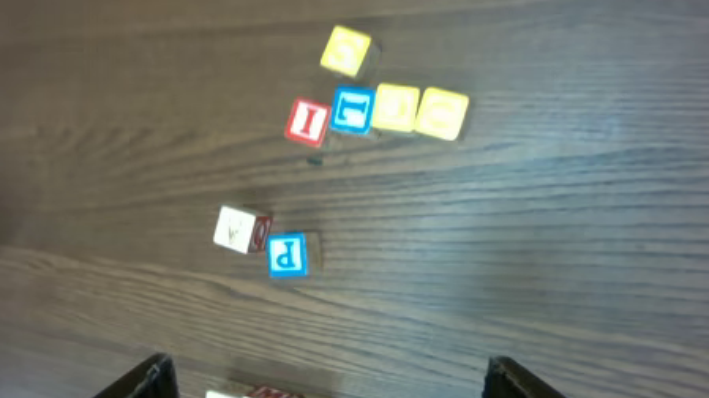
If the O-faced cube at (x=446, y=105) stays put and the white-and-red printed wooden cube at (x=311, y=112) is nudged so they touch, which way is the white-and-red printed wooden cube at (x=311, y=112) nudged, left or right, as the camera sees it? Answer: right
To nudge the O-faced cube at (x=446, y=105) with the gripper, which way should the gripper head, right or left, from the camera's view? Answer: right
